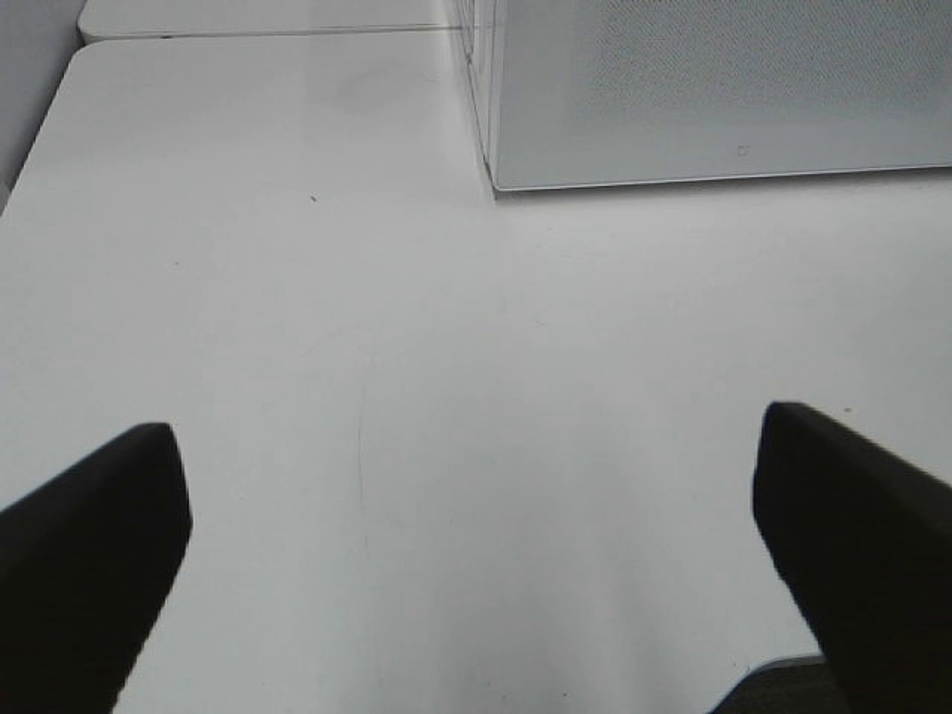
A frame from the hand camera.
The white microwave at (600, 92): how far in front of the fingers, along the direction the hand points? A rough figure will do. About 38 centimetres along the axis.
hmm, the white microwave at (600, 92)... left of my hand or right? The answer is right.
